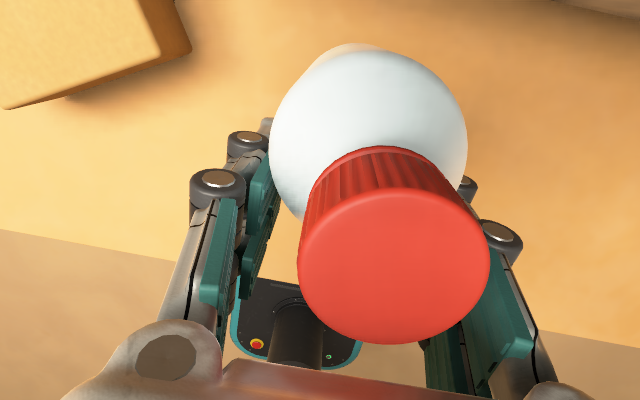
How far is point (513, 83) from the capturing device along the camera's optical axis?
0.28 m

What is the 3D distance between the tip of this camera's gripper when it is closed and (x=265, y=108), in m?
0.18

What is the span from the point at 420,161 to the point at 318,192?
0.02 m

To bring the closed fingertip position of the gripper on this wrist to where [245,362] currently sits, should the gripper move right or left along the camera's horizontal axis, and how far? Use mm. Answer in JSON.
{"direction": "left", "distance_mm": 20}

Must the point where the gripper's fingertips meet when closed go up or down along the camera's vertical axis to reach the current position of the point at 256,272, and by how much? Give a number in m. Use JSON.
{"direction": "down", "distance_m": 0.026}

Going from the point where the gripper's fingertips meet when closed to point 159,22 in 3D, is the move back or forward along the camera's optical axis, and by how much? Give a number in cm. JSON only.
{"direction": "forward", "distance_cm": 8.7}

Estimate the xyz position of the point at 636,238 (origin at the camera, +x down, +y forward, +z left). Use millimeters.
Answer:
(37, 335, -303)

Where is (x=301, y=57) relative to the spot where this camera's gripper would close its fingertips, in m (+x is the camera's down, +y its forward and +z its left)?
(-0.114, 0.131, 0.024)

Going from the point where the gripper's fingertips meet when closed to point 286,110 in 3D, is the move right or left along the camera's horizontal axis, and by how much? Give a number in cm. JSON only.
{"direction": "left", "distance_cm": 1.7}

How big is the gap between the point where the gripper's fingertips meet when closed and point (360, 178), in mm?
98

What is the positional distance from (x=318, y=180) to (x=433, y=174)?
2.1 centimetres

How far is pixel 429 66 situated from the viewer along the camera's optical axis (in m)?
0.28

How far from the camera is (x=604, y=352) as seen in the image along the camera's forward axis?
144.3 centimetres

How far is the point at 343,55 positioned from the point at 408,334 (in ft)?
0.22

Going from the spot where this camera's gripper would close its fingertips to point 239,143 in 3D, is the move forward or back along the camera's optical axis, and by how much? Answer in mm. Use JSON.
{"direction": "back", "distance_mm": 30}

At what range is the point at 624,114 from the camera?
0.29 m

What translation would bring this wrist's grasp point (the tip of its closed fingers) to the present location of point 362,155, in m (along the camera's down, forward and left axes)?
(-0.008, -0.090, 0.002)

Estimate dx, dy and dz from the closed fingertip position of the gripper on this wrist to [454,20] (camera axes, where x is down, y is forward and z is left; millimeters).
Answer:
(-135, 114, -92)

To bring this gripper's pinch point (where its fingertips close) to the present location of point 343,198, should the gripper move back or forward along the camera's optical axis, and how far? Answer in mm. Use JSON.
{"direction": "back", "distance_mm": 101}

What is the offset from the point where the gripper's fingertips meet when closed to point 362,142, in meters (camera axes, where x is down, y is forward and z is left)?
(-0.012, -0.079, 0.000)
